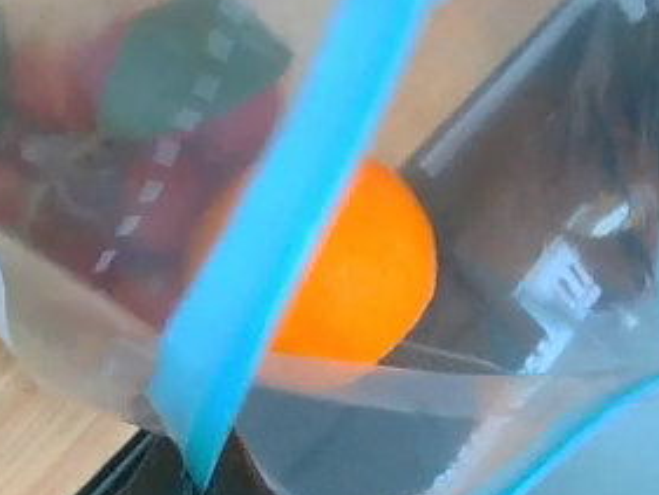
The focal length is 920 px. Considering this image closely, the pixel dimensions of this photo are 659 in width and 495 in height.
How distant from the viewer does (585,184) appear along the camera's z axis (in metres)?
0.509

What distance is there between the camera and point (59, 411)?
1.171 ft

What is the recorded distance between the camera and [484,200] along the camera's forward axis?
0.491 m

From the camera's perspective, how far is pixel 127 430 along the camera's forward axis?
0.371 metres

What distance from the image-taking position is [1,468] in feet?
1.118

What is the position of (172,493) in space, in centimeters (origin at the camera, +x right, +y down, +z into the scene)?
(-1.8, 2.8, 10.2)

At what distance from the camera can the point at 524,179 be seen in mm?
506

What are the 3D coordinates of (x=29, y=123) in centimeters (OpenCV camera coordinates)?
(-11.7, -4.8, 34.7)

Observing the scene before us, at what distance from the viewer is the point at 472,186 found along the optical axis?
488 mm

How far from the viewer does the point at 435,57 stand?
48.9 cm

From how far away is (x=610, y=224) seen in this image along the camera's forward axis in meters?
0.512
